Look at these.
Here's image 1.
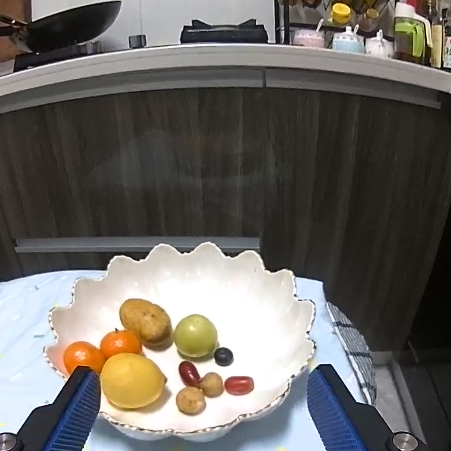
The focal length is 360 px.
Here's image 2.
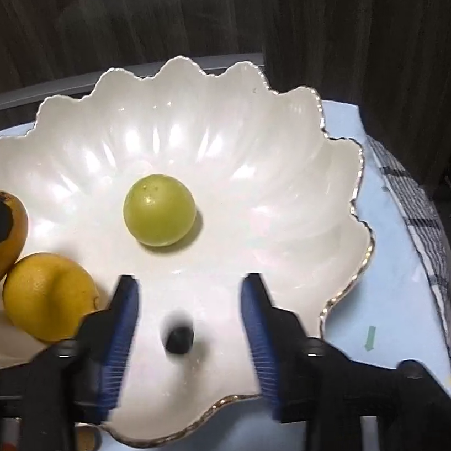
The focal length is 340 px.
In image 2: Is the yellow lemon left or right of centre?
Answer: Left.
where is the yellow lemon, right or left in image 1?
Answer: Left.
